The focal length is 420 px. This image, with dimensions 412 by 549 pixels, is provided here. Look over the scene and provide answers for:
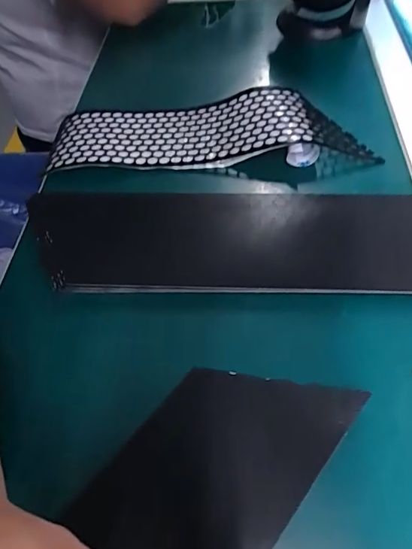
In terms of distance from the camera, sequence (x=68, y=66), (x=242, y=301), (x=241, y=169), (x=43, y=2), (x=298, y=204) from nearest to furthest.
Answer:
(x=242, y=301), (x=298, y=204), (x=241, y=169), (x=43, y=2), (x=68, y=66)

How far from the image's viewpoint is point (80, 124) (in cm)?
44.4

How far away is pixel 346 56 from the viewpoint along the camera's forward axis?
55.1 cm

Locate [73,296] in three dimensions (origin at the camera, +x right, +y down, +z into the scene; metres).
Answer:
(-0.101, 0.017, 0.319)

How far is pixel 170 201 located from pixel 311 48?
339mm

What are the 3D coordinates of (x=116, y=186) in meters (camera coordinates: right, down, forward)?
(-0.081, -0.080, 0.381)

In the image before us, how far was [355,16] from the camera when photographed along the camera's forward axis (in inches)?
20.61

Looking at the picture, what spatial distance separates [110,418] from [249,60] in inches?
17.42

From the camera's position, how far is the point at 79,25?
0.639 meters

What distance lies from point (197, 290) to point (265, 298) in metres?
0.051

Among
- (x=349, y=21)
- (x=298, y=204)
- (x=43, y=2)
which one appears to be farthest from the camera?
(x=43, y=2)

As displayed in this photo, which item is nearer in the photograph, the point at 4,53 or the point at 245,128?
the point at 245,128

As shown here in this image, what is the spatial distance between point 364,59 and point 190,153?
296 millimetres

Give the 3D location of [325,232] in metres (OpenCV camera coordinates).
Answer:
(0.113, -0.040, 0.397)

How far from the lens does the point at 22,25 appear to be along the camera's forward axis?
690 millimetres

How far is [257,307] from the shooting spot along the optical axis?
0.312m

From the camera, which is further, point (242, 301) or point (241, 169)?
point (241, 169)

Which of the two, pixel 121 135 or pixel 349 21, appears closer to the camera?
pixel 121 135

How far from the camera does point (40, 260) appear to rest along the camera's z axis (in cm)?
33.4

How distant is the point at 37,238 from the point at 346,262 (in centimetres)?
29.6

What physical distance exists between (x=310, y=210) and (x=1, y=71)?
26.98 inches

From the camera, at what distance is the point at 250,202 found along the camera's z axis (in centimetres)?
36.6

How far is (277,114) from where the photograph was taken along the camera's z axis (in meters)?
0.407
